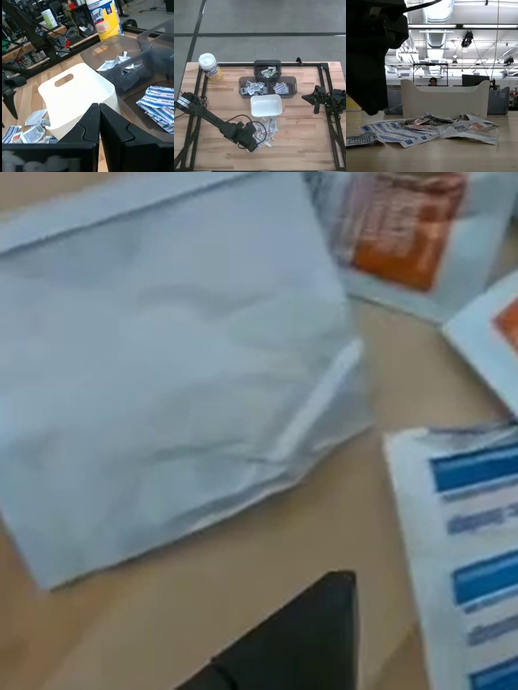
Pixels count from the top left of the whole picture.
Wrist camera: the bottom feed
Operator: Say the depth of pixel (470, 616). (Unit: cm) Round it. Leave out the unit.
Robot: 14
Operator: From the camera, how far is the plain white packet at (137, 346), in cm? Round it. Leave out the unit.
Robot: 13
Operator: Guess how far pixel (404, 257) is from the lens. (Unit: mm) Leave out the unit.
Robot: 137
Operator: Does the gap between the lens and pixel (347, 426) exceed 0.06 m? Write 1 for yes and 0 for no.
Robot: 1
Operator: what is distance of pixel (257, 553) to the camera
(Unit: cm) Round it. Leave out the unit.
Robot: 14
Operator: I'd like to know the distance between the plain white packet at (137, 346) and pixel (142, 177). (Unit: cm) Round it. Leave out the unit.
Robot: 3
